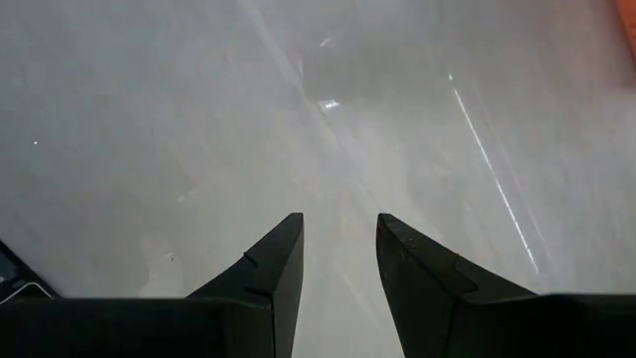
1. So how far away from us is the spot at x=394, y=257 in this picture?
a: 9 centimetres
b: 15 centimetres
a
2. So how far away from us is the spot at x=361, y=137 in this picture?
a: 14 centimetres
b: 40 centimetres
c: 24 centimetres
c
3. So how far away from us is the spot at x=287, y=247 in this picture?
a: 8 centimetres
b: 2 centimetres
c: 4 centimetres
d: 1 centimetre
a
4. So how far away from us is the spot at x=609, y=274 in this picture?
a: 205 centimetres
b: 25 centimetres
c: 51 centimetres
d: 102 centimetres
b
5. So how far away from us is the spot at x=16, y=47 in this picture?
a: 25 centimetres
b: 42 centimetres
a
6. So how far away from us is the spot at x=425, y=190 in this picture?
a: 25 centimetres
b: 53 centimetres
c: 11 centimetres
a
